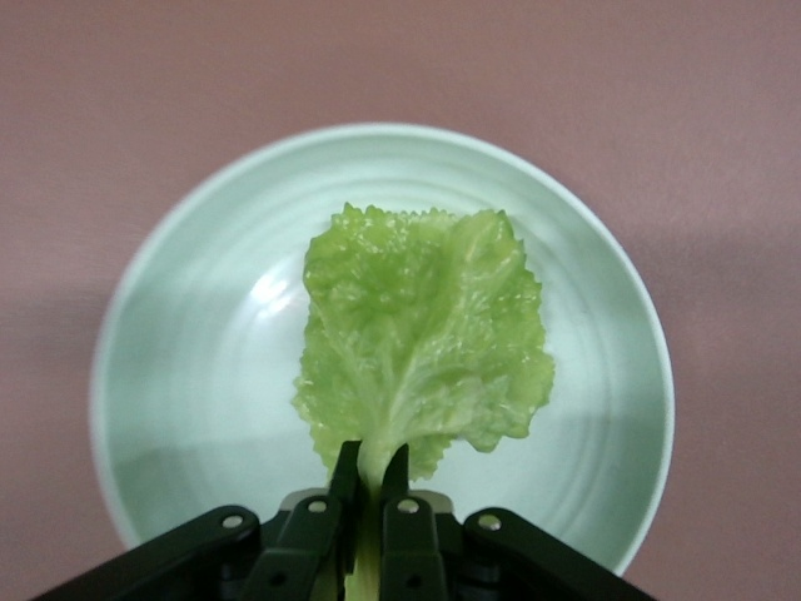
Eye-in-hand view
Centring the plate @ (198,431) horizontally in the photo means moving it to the right.
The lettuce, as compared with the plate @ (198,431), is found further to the right in the image.
